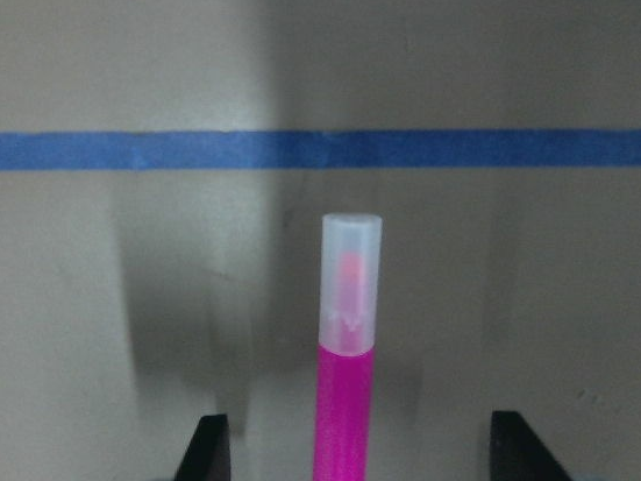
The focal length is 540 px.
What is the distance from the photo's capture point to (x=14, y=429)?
0.161 meters

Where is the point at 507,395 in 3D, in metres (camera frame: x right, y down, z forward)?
(0.057, 0.047, 0.163)

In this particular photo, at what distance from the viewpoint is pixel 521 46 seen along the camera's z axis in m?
0.140

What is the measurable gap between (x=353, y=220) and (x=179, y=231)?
0.048m

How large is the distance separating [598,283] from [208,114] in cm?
11.9

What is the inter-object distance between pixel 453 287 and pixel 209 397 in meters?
0.079

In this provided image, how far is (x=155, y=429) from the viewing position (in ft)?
0.533

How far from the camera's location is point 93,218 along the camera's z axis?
14.7 cm

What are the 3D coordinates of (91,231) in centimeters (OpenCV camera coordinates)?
(-6.3, -0.3, 14.8)

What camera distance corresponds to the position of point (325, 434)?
0.158m

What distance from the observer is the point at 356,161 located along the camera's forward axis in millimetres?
146

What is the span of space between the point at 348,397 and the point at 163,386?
0.055 meters

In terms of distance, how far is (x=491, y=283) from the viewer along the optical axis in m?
0.155

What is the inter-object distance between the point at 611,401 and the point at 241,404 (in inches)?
4.43

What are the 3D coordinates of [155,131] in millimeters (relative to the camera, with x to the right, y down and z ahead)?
(-44, -29, 143)

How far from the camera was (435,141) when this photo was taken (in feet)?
0.476

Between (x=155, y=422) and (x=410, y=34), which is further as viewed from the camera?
(x=155, y=422)

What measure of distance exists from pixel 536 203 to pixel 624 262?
0.032 m

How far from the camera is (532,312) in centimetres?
15.7
